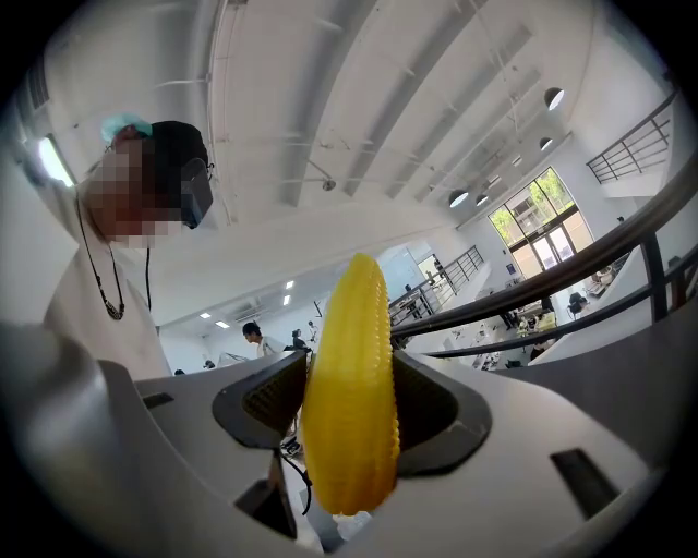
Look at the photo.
Compute the depth of point (314, 262) in camera coordinates. Answer in a sentence.
I'd say 2.94 m.

Compute the depth of point (213, 308) in camera coordinates. Answer in a sentence.
I'd say 2.08 m.

Compute the depth of point (373, 250) in camera coordinates. Answer in a sentence.
I'd say 3.66 m.

Compute the depth of point (244, 203) in camera coordinates. Answer in a sentence.
I'd say 2.45 m.

Compute the depth of point (215, 238) in camera coordinates. Answer in a sentence.
I'd say 2.31 m.

